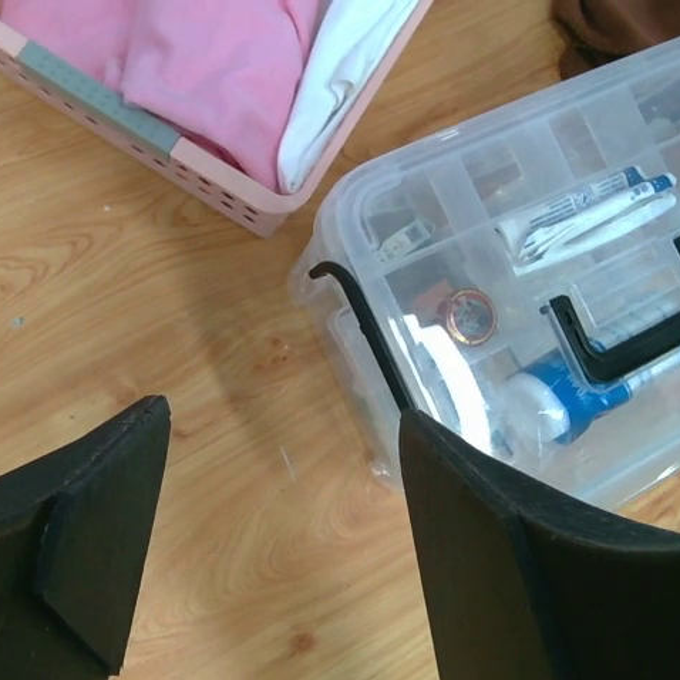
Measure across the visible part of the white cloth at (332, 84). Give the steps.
Actual span ~ 3.0 cm
Edge pixels: (306, 67), (355, 99)
Apparent span = sqrt((355 - 306)**2 + (99 - 67)**2) = 59 px
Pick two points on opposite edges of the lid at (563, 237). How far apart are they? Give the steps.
Actual span ~ 16.9 cm
Edge pixels: (510, 105), (659, 476)
Apparent span = sqrt((659 - 510)**2 + (476 - 105)**2) = 400 px
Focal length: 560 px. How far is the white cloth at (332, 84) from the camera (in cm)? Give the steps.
Depth = focal length * actual span / apparent span = 560 * 3.0 / 59 = 28.5 cm
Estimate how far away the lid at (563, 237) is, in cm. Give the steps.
Depth = focal length * actual span / apparent span = 560 * 16.9 / 400 = 23.7 cm
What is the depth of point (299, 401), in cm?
33.6
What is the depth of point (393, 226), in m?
0.22
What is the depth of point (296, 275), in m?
0.34
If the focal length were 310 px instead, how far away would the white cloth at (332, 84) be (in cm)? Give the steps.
Depth = focal length * actual span / apparent span = 310 * 3.0 / 59 = 15.8 cm
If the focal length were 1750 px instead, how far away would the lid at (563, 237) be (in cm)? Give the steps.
Depth = focal length * actual span / apparent span = 1750 * 16.9 / 400 = 73.9 cm
